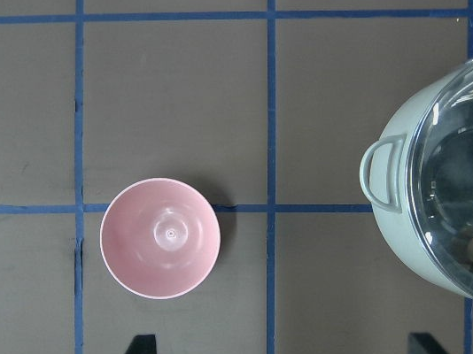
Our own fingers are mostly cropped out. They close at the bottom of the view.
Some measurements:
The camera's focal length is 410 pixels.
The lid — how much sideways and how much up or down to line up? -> Right by 23.3 centimetres, up by 7.4 centimetres.
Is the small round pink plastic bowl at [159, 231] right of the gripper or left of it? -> Left.
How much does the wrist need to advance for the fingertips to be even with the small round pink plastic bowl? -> 34.4 centimetres.
